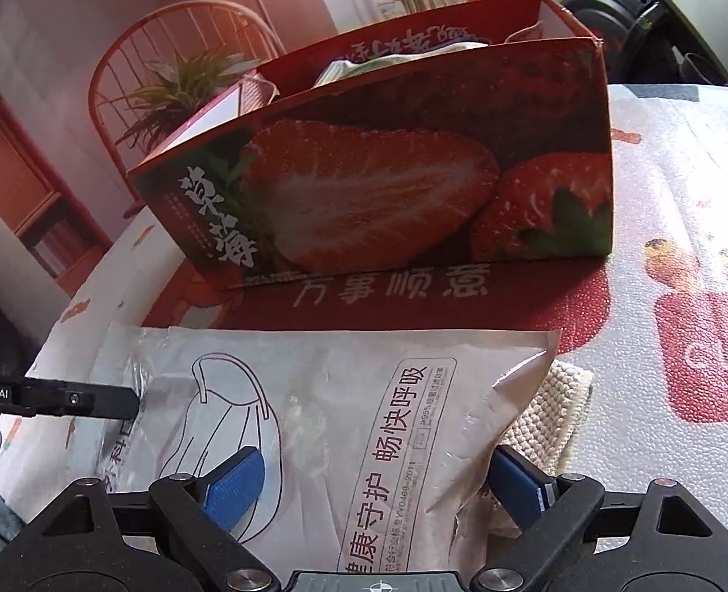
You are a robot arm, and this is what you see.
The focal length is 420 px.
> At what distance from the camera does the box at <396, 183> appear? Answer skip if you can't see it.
0.231 meters
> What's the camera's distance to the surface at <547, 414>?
0.141 meters
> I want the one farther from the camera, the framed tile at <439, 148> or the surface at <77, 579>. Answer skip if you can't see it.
skip
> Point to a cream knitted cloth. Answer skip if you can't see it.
<551, 418>
